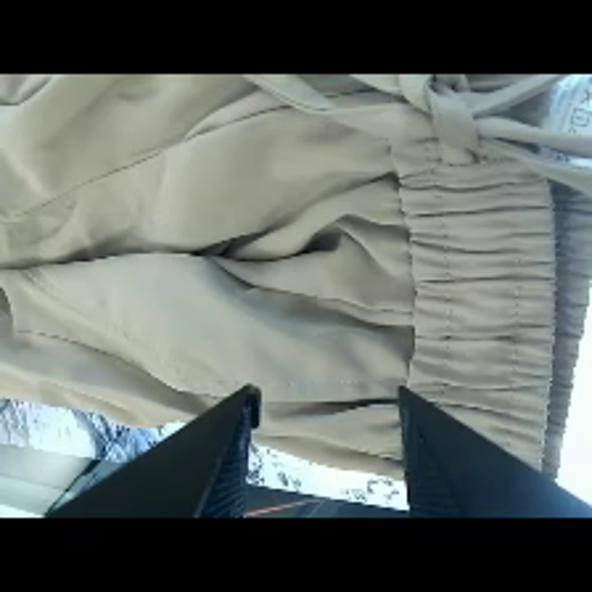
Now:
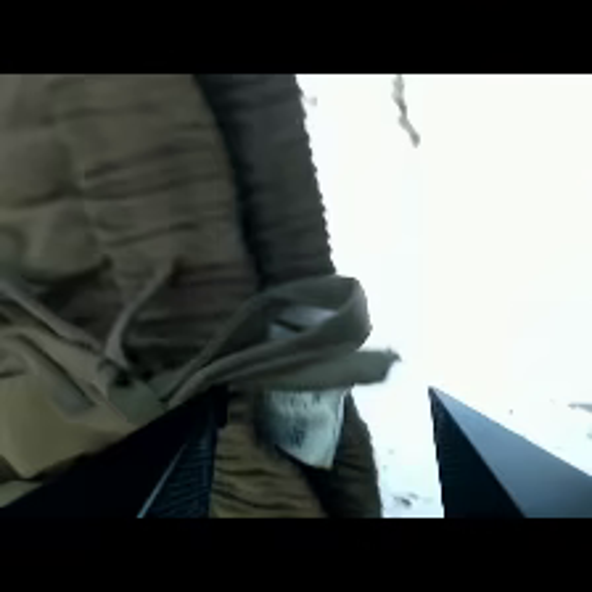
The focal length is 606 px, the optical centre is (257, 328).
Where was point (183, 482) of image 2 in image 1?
on the gripper
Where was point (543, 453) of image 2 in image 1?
on the gripper
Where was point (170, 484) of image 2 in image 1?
on the gripper
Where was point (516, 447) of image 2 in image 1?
on the gripper
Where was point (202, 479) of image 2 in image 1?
on the gripper
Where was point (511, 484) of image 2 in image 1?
on the gripper
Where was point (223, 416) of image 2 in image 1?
on the gripper
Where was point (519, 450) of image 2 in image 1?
on the gripper
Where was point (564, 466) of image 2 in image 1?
on the gripper
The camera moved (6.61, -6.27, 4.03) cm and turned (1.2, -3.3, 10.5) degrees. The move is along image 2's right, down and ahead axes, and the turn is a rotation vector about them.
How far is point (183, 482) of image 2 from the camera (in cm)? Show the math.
Match in image 1: it moves with the camera, so can't triangulate
Depth ~ 13.3 cm
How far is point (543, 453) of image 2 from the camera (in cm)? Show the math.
Match in image 1: it moves with the camera, so can't triangulate
Depth ~ 12.3 cm
